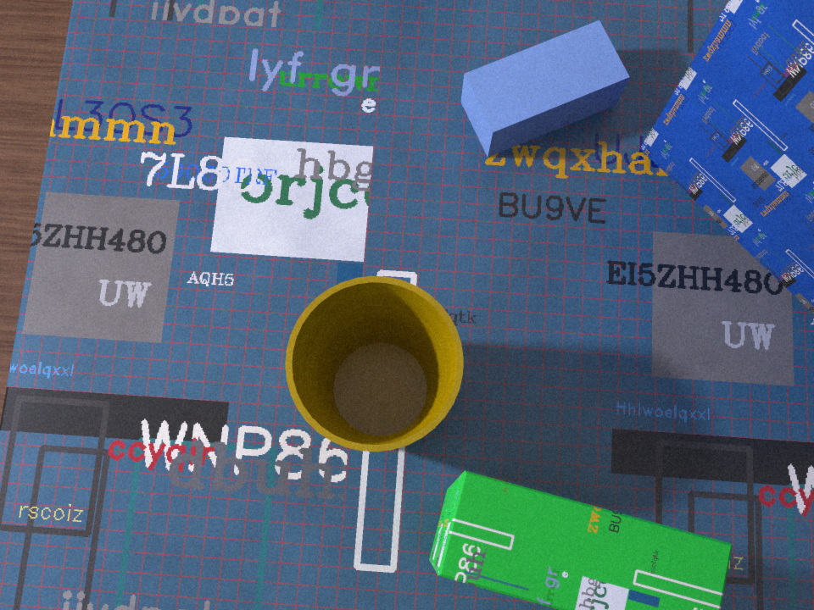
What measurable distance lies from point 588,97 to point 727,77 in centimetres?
10.1

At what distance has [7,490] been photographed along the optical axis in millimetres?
487

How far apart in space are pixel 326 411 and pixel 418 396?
0.192 feet

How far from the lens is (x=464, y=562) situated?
0.319 metres

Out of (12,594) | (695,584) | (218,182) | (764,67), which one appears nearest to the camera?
(695,584)

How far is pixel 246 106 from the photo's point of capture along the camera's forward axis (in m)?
0.538

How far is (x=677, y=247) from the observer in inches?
20.36

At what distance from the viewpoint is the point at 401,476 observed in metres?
0.488

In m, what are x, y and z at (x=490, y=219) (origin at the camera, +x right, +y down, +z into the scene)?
(0.047, -0.048, 0.521)

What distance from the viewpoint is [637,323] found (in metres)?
0.507

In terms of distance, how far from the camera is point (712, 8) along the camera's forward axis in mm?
552

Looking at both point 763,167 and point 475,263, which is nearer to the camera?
point 763,167

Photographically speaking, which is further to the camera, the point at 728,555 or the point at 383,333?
the point at 383,333

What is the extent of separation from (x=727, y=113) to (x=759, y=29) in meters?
0.063

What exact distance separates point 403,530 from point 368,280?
142 millimetres

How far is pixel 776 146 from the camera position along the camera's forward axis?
1.398ft

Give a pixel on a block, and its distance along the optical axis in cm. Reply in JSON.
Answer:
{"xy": [543, 88], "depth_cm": 50.3}

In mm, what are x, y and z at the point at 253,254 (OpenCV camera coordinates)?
(-86, -28, 517)
